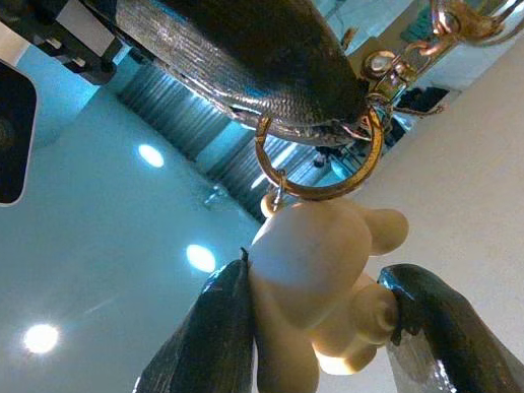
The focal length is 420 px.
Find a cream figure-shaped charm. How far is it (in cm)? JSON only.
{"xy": [324, 316], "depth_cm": 8.5}
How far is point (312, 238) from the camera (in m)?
0.087
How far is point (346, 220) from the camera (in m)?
0.089
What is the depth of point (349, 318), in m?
0.086
